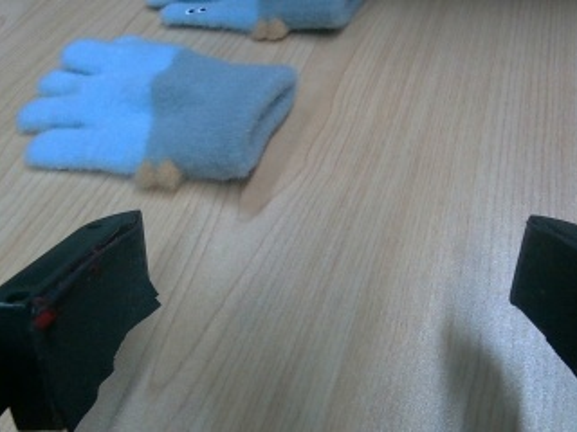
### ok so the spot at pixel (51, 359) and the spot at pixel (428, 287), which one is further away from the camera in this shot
The spot at pixel (428, 287).

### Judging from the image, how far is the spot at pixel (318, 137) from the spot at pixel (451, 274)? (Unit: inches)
2.9 inches.

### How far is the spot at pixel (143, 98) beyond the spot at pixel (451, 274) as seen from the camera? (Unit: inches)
1.9 inches.

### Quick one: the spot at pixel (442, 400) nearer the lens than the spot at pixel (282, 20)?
Yes.

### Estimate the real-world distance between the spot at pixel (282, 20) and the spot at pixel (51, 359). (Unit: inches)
7.4 inches.

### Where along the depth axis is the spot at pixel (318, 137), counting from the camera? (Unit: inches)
6.3 inches.

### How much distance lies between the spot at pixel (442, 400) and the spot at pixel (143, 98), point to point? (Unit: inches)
6.1 inches.

